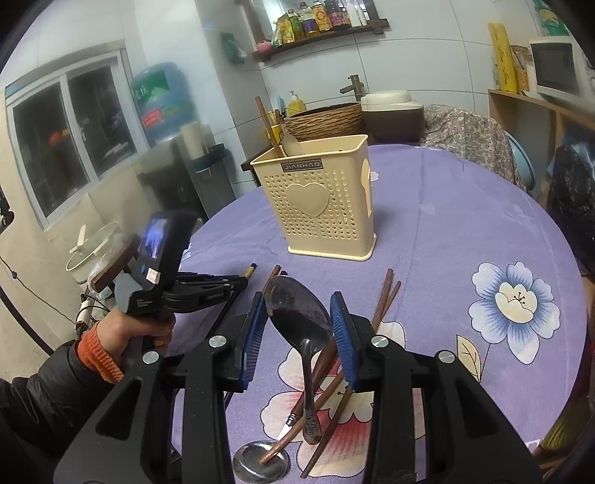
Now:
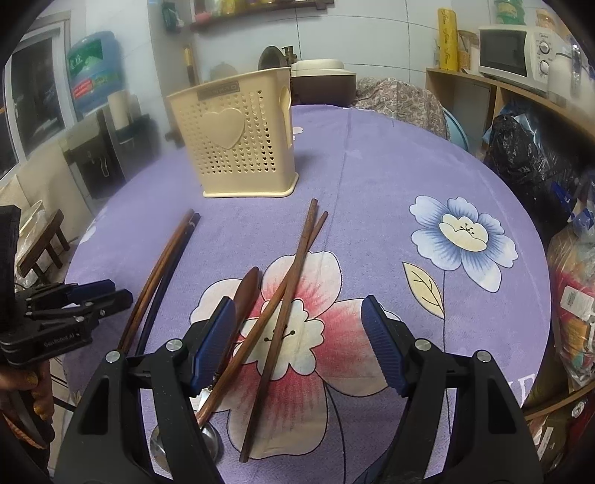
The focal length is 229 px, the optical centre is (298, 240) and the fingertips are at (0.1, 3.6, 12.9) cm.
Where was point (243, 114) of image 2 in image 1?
[327, 190]
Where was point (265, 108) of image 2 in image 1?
[347, 186]
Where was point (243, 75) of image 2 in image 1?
[325, 154]
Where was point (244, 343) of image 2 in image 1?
[322, 395]
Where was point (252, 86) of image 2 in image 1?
[334, 164]
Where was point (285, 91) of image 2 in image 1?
[364, 164]
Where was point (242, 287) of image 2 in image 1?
[326, 351]
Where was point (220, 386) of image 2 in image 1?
[299, 425]
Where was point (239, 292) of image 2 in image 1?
[323, 354]
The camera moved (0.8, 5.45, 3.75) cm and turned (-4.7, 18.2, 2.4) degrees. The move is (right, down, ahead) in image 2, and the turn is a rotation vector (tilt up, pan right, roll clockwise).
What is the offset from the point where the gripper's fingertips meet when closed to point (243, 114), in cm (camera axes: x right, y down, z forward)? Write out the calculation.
Match in image 1: (327, 190)
Lens distortion: too large to triangulate
Depth ~ 21.1 cm
Right of the camera ~ -5.8 cm
Down from the camera ~ -13.2 cm
Offset = (right, down, depth) - fingertips = (-5.8, -13.2, 21.1) - (0.1, 3.6, 12.9) = (-5.9, -16.8, 8.2) cm
Between the fingers? no
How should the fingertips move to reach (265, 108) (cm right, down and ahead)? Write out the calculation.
Match in image 1: (347, 186)
Lens distortion: too large to triangulate
Depth ~ 20.4 cm
Right of the camera ~ -3.4 cm
Down from the camera ~ -13.4 cm
Offset = (right, down, depth) - fingertips = (-3.4, -13.4, 20.4) - (0.1, 3.6, 12.9) = (-3.5, -17.0, 7.5) cm
Between the fingers? no
